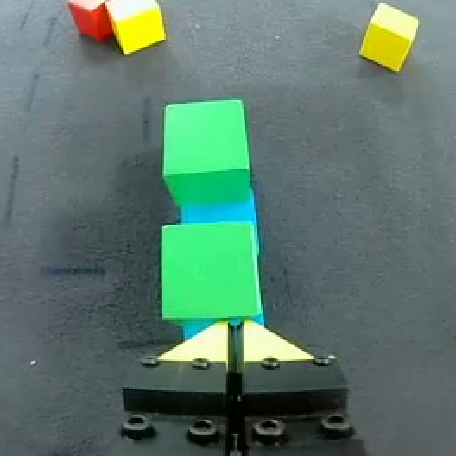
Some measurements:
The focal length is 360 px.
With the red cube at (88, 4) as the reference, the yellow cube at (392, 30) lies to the right in the picture.
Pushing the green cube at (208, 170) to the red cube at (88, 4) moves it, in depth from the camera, farther
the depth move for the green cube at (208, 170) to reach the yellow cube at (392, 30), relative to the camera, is farther
